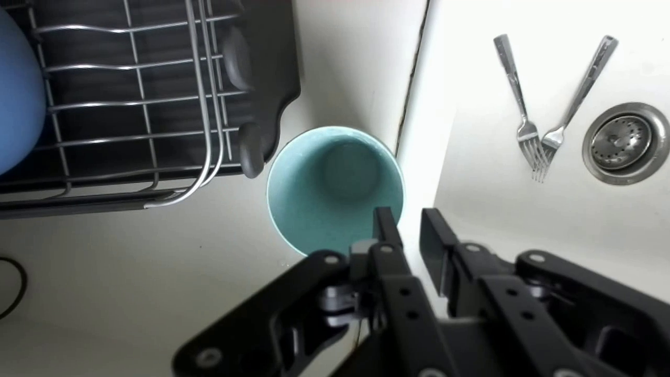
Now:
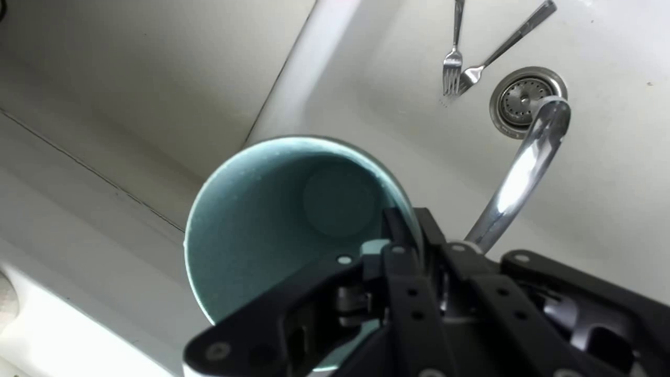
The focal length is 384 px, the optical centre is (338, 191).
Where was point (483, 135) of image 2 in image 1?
[592, 195]
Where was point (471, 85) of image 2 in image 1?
[556, 148]
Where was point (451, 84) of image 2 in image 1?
[535, 155]
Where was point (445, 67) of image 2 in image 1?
[520, 143]
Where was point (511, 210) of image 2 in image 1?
out of view
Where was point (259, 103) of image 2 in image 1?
hidden
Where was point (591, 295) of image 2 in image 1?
on the gripper
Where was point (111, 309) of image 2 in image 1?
out of view
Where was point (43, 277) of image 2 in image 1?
out of view
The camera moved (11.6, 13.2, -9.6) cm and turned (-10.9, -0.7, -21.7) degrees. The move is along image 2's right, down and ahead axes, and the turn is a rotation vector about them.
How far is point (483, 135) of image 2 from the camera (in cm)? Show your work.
Match in image 1: (592, 195)
Lens distortion: small
Without the rotation = (592, 195) rotated by (10.9, 0.7, 21.7) degrees = (591, 218)
Shift in x = 591 - 483 = 108 px
Pixels from centre = 591 - 338 = 253 px
Depth = (focal length · move right - pixels from centre · move ahead) / shift = (384 · 11.6 - 253 · (-9.6)) / 108 = (4454.4 - (-2428.8)) / 108 = 6883.2 / 108 = 63.7 cm
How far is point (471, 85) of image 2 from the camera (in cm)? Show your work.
Match in image 1: (556, 148)
Lens distortion: small
Without the rotation = (556, 148) rotated by (10.9, 0.7, 21.7) degrees = (581, 161)
Shift in x = 581 - 471 = 110 px
Pixels from centre = 581 - 338 = 243 px
Depth = (focal length · move right - pixels from centre · move ahead) / shift = (384 · 11.6 - 243 · (-9.6)) / 110 = (4454.4 - (-2332.8)) / 110 = 6787.2 / 110 = 61.7 cm
